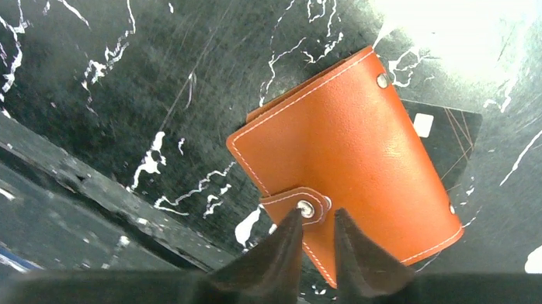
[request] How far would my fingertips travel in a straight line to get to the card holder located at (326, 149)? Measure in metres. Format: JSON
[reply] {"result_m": 0.031}
